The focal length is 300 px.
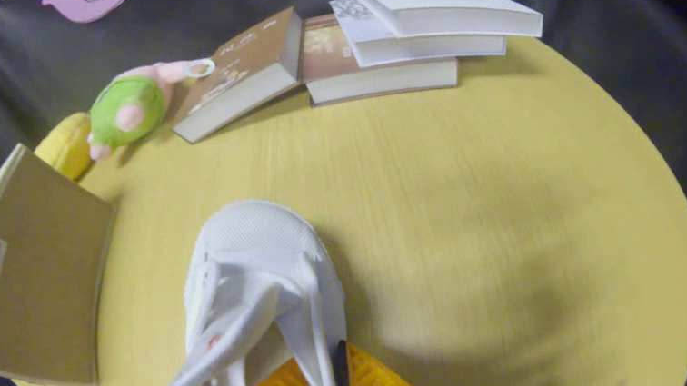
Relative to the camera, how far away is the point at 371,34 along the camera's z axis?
0.878ft

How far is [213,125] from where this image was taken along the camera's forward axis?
1.070 feet

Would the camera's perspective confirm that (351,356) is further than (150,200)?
No

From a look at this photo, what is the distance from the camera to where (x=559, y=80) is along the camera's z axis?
0.299 metres

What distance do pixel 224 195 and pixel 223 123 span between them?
0.112m

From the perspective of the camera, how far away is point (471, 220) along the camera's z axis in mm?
208

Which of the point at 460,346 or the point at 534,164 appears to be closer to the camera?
the point at 460,346

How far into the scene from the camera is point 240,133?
332 millimetres

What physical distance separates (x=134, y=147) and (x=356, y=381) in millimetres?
481

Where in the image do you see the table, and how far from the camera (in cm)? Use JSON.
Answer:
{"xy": [472, 217], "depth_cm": 20.9}

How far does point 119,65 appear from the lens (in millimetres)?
600

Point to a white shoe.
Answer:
[254, 281]

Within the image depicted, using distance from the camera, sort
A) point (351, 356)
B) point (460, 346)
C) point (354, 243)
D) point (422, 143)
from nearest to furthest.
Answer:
point (351, 356) → point (460, 346) → point (354, 243) → point (422, 143)

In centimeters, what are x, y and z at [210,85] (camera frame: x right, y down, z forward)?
(-16.2, -16.0, 32.6)

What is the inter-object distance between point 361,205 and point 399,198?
0.031m

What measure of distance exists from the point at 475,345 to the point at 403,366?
50mm

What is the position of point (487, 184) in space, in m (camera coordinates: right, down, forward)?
(0.116, -0.011, 0.222)

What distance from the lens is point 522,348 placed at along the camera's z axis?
5.67 inches

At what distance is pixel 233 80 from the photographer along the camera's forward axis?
291 millimetres
